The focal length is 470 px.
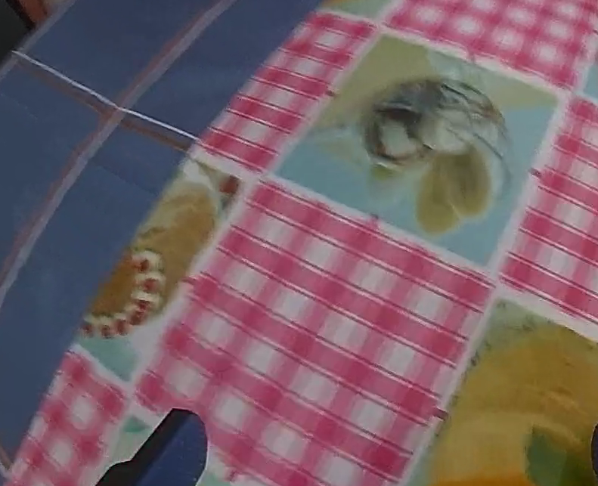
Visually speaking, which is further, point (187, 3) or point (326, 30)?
point (187, 3)

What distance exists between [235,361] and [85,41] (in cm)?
30.8

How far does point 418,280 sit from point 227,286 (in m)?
0.088

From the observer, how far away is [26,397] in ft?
0.713

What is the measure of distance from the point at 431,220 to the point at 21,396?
240 millimetres

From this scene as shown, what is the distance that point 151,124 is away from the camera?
27.4 cm

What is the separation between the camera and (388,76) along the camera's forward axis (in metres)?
0.249

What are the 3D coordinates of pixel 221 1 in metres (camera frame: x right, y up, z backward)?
(-0.067, 0.182, -0.317)

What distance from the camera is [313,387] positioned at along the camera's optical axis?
189 millimetres

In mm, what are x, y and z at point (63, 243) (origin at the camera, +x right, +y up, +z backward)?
(-142, 2, -253)

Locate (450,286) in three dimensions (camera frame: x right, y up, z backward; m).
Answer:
(0.066, -0.019, -0.194)

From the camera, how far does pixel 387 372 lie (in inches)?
7.27

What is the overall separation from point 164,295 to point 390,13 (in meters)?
0.218

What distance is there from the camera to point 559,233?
19.2 cm

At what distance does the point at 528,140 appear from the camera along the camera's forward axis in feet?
0.706

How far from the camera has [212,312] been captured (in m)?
0.213

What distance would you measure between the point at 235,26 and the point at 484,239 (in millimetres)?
223

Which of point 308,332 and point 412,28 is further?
point 412,28

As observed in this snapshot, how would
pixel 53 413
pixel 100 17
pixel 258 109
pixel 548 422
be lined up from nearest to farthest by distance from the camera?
pixel 548 422
pixel 53 413
pixel 258 109
pixel 100 17

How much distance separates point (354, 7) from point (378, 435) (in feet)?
0.853

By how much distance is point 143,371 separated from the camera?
8.21 inches

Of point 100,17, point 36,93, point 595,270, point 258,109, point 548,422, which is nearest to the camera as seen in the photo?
point 548,422
